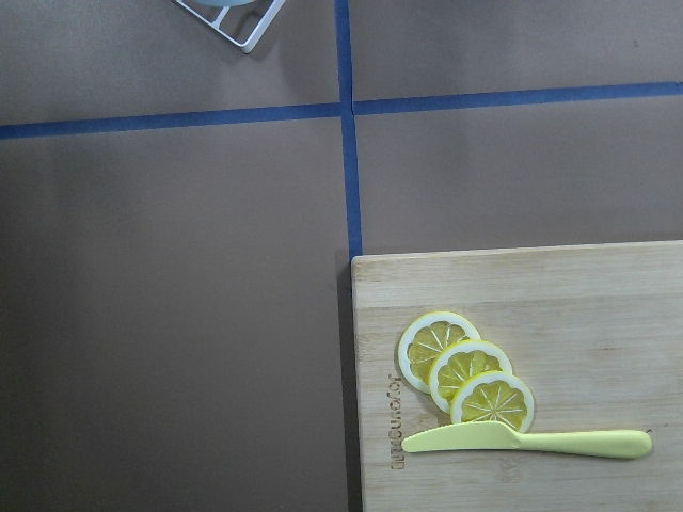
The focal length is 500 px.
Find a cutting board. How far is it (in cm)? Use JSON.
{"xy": [584, 319], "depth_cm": 34.6}
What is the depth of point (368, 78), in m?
0.355
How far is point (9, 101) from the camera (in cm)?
36.1
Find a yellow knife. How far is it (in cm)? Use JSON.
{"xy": [477, 434], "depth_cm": 34.8}
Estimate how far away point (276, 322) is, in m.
0.366
